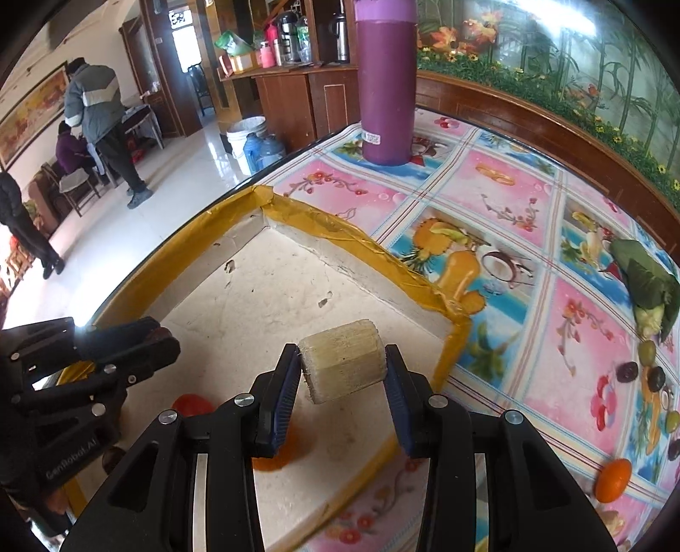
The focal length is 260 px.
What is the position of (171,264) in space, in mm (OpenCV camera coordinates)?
(-125, -14, 167)

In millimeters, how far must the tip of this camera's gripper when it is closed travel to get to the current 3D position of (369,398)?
36

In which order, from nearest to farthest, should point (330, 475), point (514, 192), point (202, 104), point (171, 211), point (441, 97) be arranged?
1. point (330, 475)
2. point (514, 192)
3. point (441, 97)
4. point (171, 211)
5. point (202, 104)

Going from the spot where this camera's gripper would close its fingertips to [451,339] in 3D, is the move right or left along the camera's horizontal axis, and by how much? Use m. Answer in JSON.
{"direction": "right", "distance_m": 0.056}

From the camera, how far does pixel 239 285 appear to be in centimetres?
19.0

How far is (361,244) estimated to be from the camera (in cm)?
15.7

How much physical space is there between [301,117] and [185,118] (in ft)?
8.587

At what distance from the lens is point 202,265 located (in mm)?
189

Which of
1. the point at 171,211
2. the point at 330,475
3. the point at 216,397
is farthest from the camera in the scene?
the point at 171,211

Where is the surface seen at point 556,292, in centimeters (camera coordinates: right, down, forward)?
(18.8, 0.8, 16.6)

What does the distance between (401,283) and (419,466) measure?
0.359ft

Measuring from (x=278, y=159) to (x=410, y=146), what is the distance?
125.2 centimetres

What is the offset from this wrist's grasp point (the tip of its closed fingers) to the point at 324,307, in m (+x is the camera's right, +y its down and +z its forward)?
(-0.010, -0.021, 0.046)

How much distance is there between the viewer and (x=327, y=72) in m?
0.928

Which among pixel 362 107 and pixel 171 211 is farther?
pixel 171 211

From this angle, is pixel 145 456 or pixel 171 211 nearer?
pixel 145 456

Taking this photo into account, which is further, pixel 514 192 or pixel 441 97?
pixel 441 97

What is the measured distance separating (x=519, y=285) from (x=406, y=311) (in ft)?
0.345

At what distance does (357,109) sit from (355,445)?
4.516 ft

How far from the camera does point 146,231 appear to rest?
153.3 centimetres

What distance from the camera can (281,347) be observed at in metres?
0.163

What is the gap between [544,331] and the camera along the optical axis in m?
0.150

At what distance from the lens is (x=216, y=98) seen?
60.30 inches

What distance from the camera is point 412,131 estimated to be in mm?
257

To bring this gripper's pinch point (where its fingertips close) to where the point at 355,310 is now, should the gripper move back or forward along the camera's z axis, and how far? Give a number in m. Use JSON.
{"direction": "forward", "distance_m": 0.043}

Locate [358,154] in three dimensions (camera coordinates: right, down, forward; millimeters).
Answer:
(26, -162, 300)

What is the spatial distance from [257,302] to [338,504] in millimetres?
141
